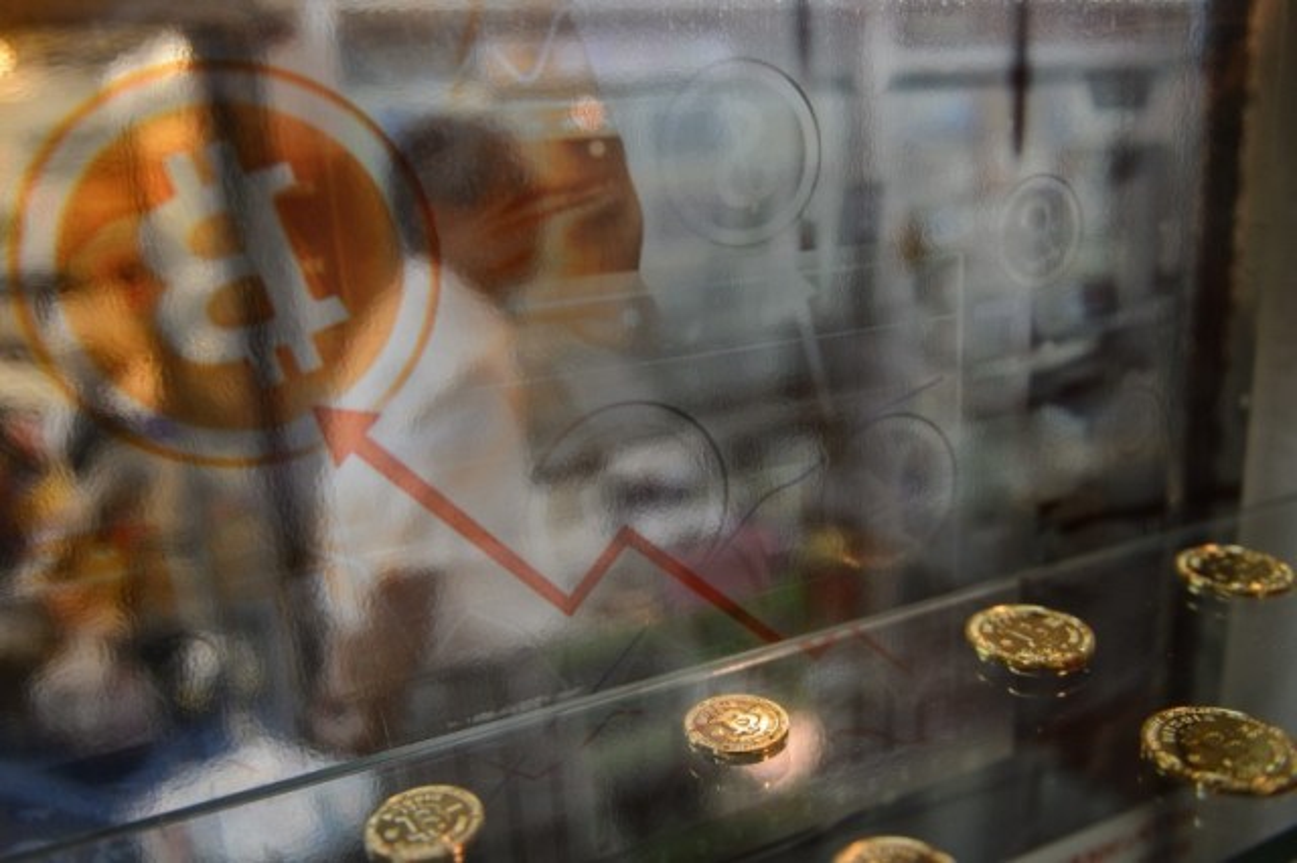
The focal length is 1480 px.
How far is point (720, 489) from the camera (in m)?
0.45
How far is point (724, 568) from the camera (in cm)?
45.8
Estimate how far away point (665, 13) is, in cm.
40.8
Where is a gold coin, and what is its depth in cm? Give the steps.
Pixel: (1030, 639)
Opposite edges: (965, 629), (1093, 649)
Size in the image = √((1093 − 965)² + (649 − 629)²) = 130 px
Real size ≈ 4.0 cm
Depth = focal length × real size / size in the image = 1480 × 4.0 / 130 = 45.5 cm
